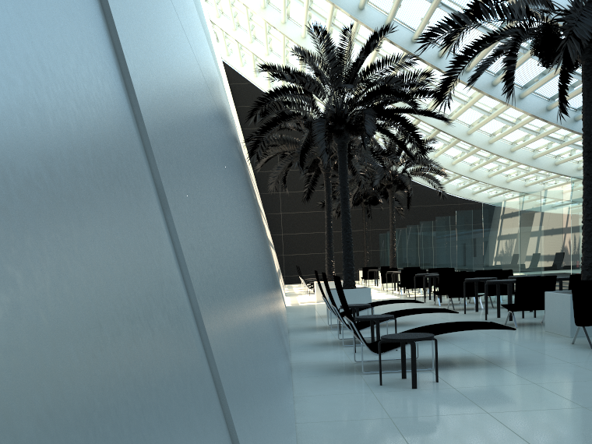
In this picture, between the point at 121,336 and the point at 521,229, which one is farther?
the point at 521,229

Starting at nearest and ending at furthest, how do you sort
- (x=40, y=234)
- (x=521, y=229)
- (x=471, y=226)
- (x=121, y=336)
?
(x=40, y=234) → (x=121, y=336) → (x=521, y=229) → (x=471, y=226)

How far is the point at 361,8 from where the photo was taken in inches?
891

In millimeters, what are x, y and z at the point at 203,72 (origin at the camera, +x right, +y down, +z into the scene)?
(-958, -1519, 7446)

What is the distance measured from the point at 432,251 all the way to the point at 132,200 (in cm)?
2631

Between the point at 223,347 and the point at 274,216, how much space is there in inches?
1530

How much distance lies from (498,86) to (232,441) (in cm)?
2226

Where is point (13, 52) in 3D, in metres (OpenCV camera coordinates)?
(-0.39, -0.23, 1.00)

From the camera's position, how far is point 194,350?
1726mm

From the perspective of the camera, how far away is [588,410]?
5.45m

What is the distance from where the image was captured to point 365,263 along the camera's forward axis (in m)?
37.8

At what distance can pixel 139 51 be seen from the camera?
91.9 inches

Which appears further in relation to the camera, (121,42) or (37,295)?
(121,42)

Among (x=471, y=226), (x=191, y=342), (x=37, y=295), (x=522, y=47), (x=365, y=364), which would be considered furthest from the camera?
(x=471, y=226)

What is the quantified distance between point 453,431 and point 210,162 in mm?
2680

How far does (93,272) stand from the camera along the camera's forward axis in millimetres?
1041

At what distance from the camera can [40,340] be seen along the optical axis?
29.3 inches

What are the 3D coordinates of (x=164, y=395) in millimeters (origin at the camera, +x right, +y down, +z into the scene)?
(-248, 323, 1245)

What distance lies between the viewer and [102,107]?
1518 millimetres

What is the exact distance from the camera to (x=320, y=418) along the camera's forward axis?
18.4 feet

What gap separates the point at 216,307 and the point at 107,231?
1.16 meters

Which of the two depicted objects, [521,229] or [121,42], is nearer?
[121,42]

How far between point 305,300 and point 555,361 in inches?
618
